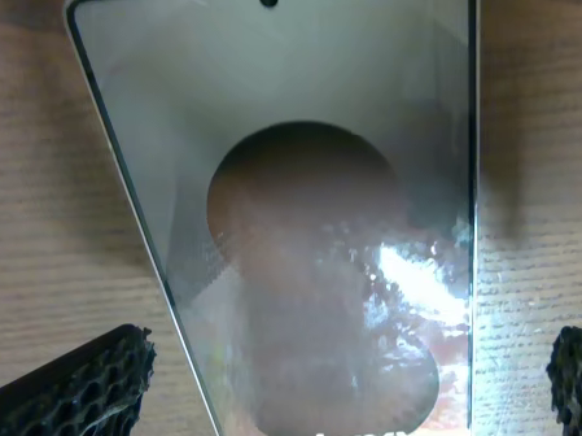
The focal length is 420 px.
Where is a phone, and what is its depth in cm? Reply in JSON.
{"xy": [283, 79], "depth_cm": 8.2}
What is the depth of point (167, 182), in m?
0.090
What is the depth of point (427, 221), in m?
0.097
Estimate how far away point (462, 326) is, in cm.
11.1
